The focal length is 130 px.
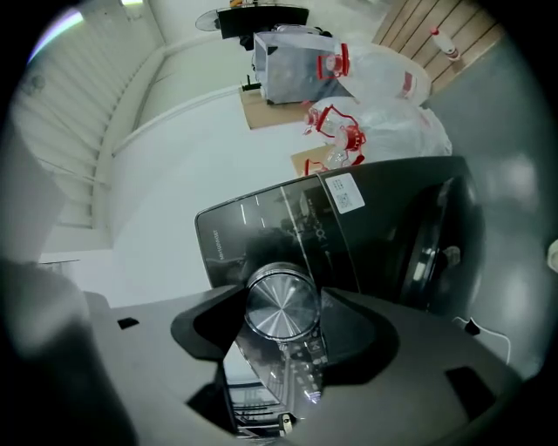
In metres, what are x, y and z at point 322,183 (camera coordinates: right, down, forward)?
(0.040, -0.040, 0.125)

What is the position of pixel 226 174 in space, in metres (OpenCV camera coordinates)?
(-0.398, -0.349, 0.873)

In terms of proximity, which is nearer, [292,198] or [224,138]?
[292,198]

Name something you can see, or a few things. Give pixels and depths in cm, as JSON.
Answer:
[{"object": "round silver dial", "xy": [282, 300], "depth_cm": 9.0}, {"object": "glossy control panel", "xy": [287, 227], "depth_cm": 11.8}]

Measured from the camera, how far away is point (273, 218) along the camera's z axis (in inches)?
4.71

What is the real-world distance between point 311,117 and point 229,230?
76.1 centimetres

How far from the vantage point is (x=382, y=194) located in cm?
12.5

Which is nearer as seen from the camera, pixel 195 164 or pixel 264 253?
pixel 264 253

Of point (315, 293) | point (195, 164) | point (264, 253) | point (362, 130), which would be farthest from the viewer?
point (195, 164)

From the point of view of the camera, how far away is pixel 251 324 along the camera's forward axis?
8.8 cm

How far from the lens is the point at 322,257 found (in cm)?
11.3

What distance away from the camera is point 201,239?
11.7 centimetres

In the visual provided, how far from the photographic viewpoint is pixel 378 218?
0.394 ft

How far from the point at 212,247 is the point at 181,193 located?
1018mm

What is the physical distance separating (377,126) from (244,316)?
0.459 m

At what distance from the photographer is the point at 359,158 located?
273 mm

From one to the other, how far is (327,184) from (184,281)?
3.643ft

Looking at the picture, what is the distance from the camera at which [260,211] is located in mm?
121
